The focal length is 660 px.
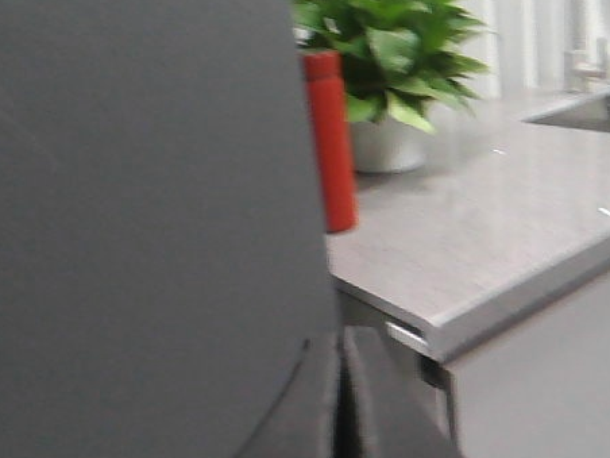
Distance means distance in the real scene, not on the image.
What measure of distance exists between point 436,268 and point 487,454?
20.8cm

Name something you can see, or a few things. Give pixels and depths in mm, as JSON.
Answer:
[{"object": "white pot", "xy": [387, 147], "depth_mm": 1082}, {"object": "red cylindrical bottle", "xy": [331, 142], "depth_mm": 830}]

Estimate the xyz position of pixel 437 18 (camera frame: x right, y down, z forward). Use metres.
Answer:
(0.204, -0.324, 0.993)

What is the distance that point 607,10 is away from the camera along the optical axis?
5.668ft

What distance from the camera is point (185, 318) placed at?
0.481m

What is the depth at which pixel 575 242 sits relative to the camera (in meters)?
0.762

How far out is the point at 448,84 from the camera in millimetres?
1033

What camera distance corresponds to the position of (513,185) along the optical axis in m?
0.970

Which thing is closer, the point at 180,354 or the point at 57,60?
the point at 57,60

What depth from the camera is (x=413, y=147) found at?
1100 mm

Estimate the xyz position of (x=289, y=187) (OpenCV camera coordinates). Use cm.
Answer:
(-1.2, -3.3, 51.3)

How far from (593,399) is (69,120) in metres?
0.727

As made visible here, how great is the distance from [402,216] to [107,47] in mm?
571

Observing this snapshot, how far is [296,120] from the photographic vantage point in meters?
0.502

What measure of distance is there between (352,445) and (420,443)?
0.015 meters

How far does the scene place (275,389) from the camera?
54.6cm

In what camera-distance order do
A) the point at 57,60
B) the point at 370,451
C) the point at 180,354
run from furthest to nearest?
the point at 180,354 > the point at 57,60 > the point at 370,451

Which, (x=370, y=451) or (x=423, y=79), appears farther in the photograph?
(x=423, y=79)
